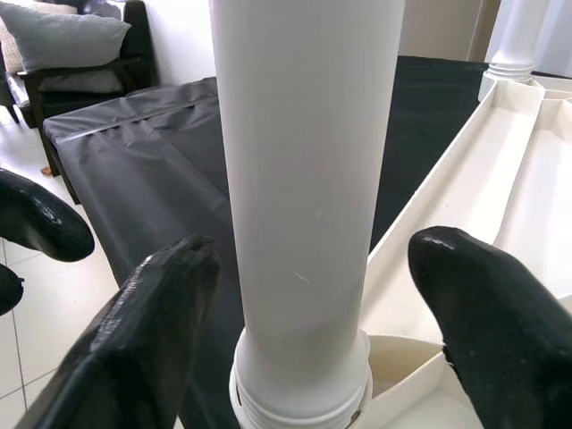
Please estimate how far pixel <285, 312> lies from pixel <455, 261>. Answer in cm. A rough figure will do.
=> About 4 cm, straight-line.
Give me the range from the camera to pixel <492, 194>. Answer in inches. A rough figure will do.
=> Roughly 13 in.
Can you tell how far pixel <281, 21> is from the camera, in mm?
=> 65 mm from the camera.
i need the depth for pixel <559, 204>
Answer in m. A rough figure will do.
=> The camera is 0.31 m from pixel <559, 204>.
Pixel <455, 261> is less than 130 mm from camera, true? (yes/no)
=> yes
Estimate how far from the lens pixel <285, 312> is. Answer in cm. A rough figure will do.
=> 9 cm or so.
